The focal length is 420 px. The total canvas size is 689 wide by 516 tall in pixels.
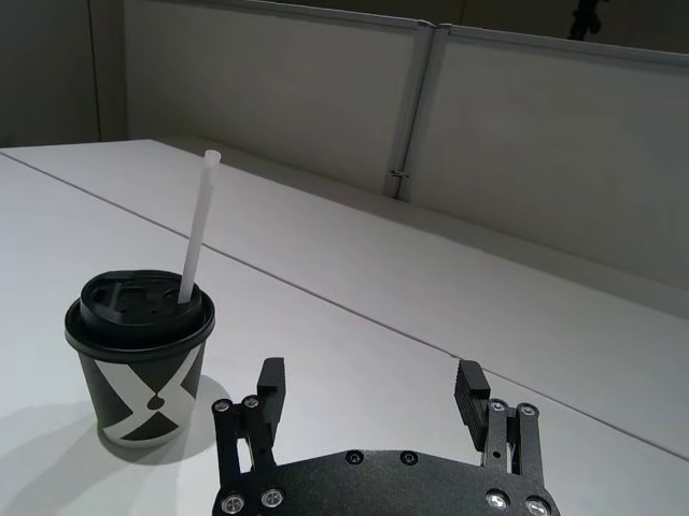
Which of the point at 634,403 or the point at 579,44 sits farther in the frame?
the point at 579,44

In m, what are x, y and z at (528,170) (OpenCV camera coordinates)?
(0.323, -0.157, 0.750)

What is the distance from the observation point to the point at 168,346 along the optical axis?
0.771 ft

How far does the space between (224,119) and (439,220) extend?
1.992 ft

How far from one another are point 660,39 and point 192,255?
3.084ft

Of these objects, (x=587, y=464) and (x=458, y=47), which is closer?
(x=587, y=464)

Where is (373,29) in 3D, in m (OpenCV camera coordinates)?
(0.050, -0.433, 0.794)

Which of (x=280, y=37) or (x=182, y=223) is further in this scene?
(x=280, y=37)

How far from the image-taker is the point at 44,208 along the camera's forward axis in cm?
57.9

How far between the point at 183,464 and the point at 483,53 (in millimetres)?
737

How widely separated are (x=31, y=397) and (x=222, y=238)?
12.53 inches

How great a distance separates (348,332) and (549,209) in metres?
0.504

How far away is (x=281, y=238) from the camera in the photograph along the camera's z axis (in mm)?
622

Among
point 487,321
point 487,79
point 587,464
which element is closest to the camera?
point 587,464

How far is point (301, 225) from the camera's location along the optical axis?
669 millimetres

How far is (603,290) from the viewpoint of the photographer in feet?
2.120

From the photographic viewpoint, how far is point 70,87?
1179 mm

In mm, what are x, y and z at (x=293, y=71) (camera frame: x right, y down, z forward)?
(-114, -402, 905)

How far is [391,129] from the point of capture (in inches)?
33.22

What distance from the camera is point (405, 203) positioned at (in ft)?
2.825

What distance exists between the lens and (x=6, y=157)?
705 millimetres

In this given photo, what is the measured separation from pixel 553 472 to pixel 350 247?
1.253 ft

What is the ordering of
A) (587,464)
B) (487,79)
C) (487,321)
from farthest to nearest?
1. (487,79)
2. (487,321)
3. (587,464)
